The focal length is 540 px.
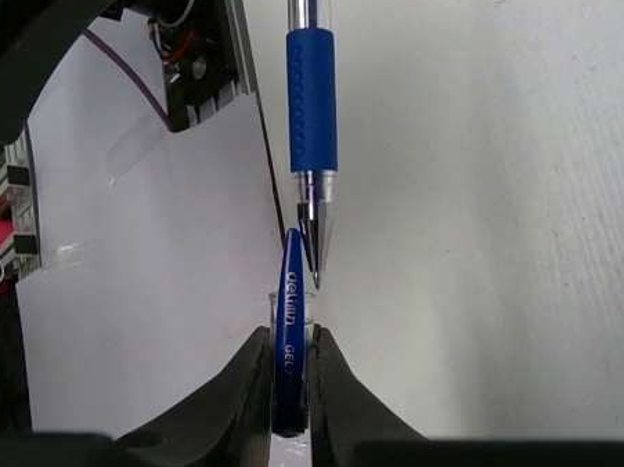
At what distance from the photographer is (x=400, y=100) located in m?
0.360

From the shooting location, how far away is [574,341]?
0.901 feet

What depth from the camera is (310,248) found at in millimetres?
123

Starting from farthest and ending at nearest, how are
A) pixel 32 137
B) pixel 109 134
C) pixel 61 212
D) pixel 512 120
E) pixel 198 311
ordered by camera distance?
pixel 32 137, pixel 61 212, pixel 109 134, pixel 198 311, pixel 512 120

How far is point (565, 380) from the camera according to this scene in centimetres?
27.6

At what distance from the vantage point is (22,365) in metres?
0.883

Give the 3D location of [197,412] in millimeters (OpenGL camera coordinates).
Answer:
(-19, -29, -85)

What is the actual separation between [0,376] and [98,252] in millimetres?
457

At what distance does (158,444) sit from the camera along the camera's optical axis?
7.0cm

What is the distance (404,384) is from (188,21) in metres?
0.376

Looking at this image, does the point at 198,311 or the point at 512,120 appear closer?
the point at 512,120

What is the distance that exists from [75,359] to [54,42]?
2.089 feet

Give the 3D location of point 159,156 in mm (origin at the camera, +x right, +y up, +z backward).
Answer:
(-155, 77, -562)

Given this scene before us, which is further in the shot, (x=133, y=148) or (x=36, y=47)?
(x=133, y=148)

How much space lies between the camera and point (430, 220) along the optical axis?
13.36 inches

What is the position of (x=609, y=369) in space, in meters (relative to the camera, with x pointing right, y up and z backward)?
(0.148, -0.068, -0.262)

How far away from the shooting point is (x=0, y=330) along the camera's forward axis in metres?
0.934

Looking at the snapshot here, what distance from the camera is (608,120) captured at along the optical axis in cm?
27.2

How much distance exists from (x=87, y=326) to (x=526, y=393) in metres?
0.555

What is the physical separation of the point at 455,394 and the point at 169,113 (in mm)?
386

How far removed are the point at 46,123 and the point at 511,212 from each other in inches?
27.83

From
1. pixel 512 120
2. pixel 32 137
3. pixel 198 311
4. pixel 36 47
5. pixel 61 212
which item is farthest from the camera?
pixel 32 137
